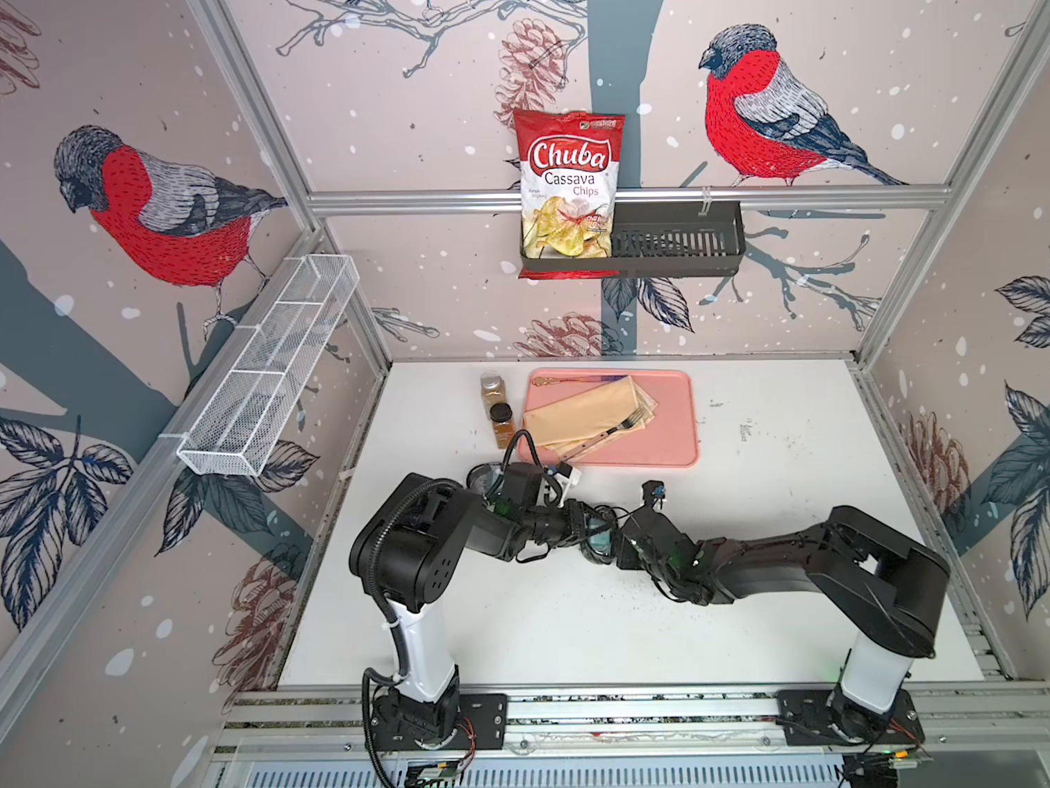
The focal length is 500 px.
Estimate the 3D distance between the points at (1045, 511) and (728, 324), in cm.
67.6
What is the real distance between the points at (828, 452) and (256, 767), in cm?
110.7
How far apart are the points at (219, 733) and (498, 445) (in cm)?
61.4
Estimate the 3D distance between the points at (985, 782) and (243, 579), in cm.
113.5
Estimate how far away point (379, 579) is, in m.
0.511
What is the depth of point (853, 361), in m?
1.253
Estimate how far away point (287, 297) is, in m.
0.860
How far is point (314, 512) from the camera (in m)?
0.993
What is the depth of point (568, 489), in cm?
90.4
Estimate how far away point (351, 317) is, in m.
1.141
